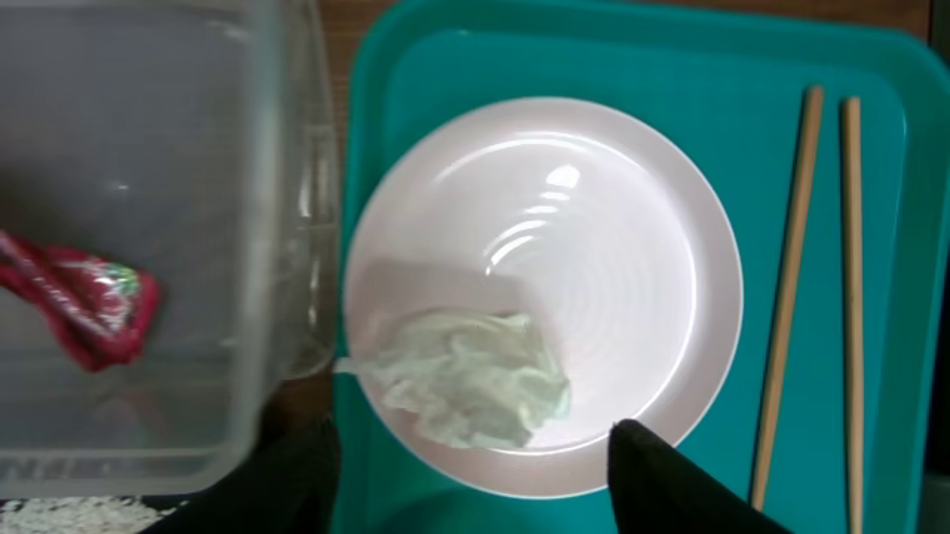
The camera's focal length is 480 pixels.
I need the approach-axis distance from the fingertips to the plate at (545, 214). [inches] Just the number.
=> 6.1
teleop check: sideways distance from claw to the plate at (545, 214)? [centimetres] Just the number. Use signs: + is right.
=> 3.4
